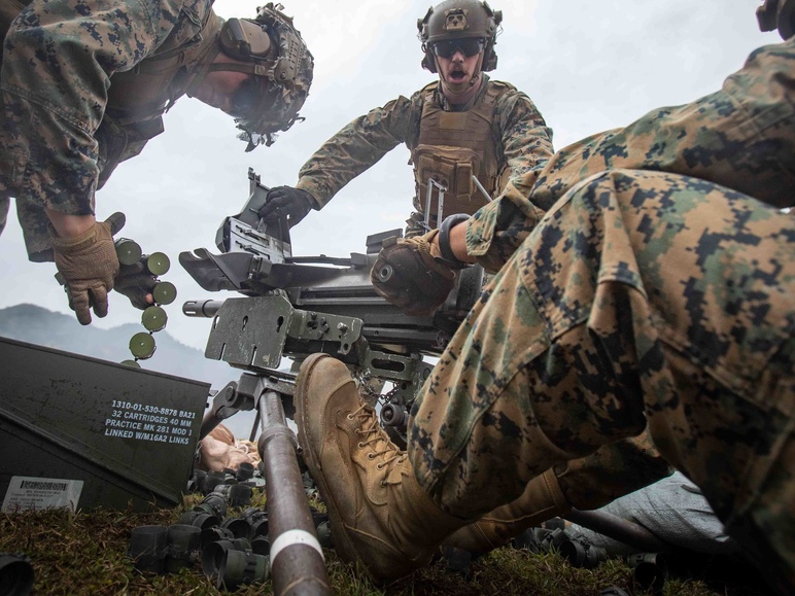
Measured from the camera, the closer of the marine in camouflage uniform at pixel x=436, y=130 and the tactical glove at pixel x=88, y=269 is the tactical glove.
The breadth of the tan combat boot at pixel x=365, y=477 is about 110 millimeters.
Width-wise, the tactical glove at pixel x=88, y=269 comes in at 95 millimeters.
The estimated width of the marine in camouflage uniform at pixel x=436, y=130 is 547 millimeters.
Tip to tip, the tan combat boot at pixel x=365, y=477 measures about 277 millimeters.
